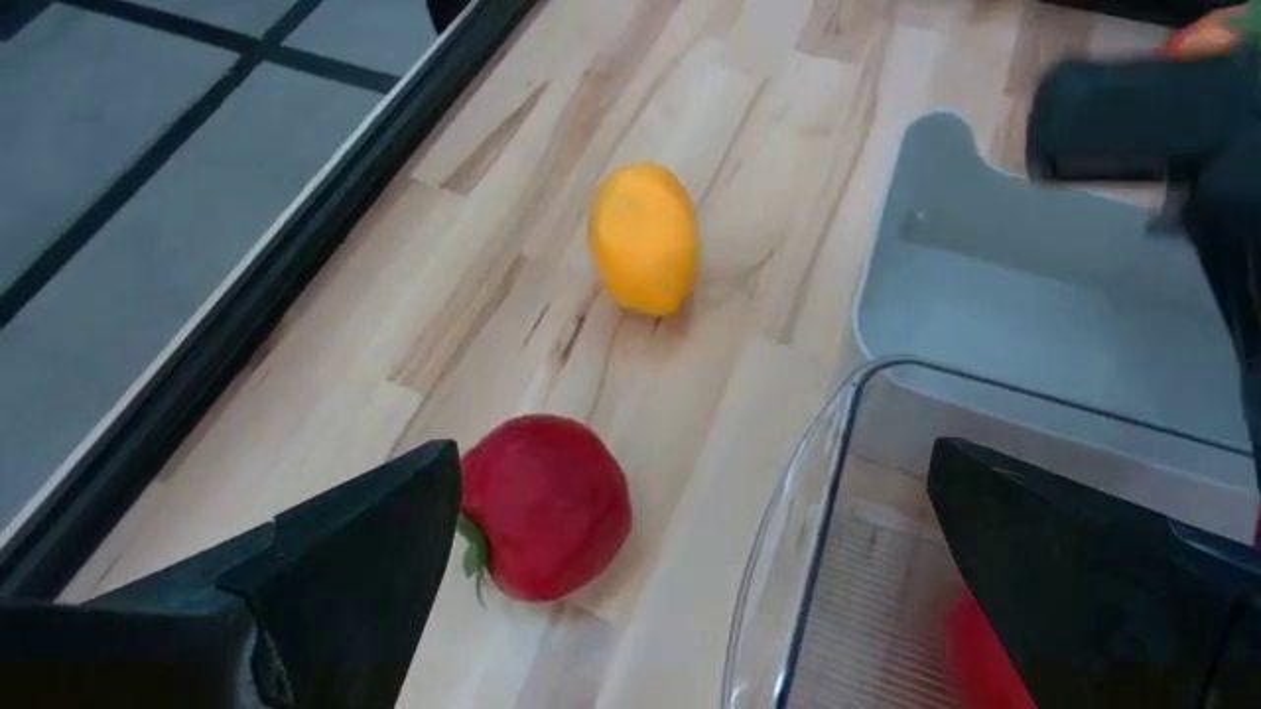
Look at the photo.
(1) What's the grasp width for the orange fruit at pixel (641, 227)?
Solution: 5.0 centimetres.
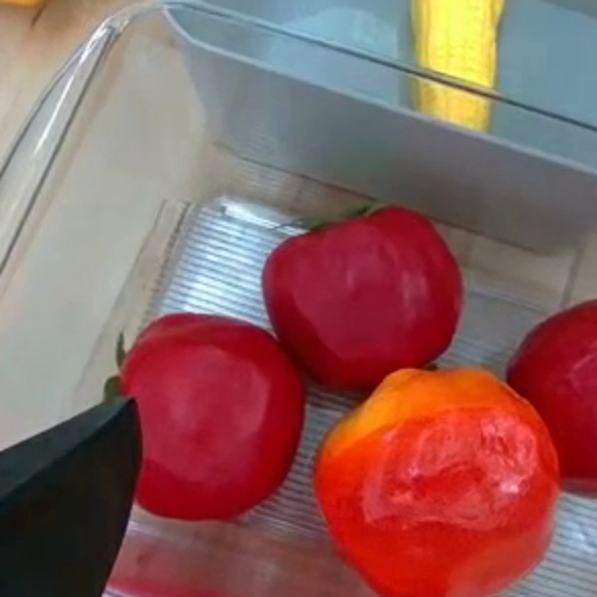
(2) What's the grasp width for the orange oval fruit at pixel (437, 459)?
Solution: 7.0 centimetres.
